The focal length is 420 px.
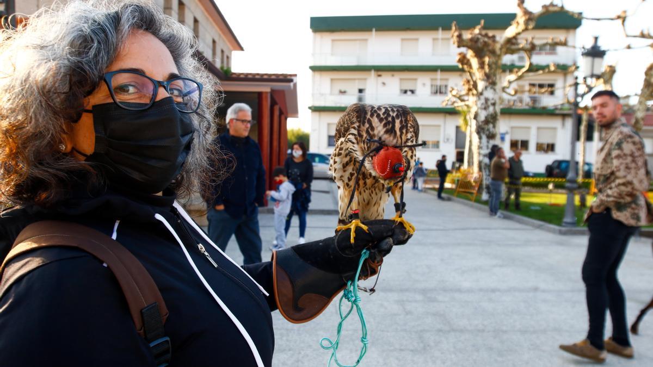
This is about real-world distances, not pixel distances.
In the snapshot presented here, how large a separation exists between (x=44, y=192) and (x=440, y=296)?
4553mm

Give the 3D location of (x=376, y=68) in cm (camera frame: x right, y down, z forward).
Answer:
(112, -257, 949)

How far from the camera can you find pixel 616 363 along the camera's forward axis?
343 cm

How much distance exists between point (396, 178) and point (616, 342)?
10.4ft

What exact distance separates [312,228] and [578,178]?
19.6 meters

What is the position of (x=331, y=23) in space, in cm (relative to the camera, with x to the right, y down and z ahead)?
(19, -587, 1555)

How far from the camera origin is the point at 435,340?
373cm

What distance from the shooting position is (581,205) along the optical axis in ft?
43.7

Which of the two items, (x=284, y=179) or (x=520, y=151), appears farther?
(x=520, y=151)

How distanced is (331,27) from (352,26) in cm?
165

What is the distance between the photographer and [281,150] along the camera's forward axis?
662 inches

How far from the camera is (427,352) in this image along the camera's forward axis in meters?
3.53

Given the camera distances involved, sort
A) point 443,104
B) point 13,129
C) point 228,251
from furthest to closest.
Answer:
point 443,104, point 228,251, point 13,129

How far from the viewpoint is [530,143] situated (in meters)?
29.8

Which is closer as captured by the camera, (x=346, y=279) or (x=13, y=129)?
(x=13, y=129)

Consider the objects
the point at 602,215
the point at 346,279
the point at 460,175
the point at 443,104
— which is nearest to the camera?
the point at 346,279

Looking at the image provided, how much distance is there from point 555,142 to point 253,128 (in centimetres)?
2328

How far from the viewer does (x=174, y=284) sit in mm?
966

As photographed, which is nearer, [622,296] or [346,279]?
[346,279]

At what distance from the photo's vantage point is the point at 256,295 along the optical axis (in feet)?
4.05

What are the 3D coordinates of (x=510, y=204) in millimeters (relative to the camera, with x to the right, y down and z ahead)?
(6125, 708, 14125)

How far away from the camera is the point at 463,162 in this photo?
80.2 ft

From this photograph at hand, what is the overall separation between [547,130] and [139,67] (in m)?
33.2
